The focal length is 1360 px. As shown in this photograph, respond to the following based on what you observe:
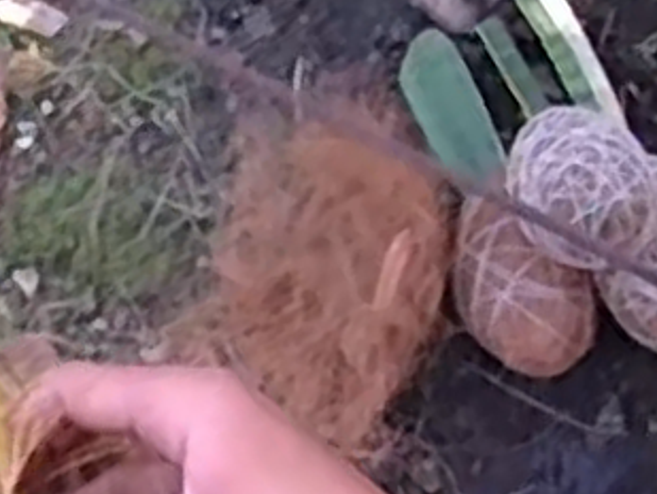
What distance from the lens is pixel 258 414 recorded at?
1.157ft

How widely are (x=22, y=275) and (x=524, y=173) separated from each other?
0.945 feet

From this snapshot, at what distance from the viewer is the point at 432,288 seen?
26.47 inches

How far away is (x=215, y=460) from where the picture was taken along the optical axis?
34.4cm

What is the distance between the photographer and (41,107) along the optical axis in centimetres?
81.8

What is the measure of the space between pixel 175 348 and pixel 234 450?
368mm

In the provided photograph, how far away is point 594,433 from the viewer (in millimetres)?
683

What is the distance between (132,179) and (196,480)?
1.493 ft

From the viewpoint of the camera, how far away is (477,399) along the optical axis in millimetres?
712

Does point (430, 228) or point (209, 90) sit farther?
point (209, 90)

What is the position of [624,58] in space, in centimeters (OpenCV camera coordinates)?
(17.8, -11.4, 82.2)

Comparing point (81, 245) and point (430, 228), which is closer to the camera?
point (430, 228)

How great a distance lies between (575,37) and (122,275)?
29.9 centimetres

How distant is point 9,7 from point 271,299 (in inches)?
11.36

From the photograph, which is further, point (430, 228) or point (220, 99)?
point (220, 99)

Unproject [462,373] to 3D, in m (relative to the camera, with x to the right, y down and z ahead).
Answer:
(0.070, 0.066, 0.724)

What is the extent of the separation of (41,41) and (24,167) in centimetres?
9.0

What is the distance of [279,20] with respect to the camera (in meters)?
0.84

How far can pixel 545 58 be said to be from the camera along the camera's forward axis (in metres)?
0.80

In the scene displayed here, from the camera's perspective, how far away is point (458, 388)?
0.72 m

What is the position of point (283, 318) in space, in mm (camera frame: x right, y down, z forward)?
(-23, 36, 697)
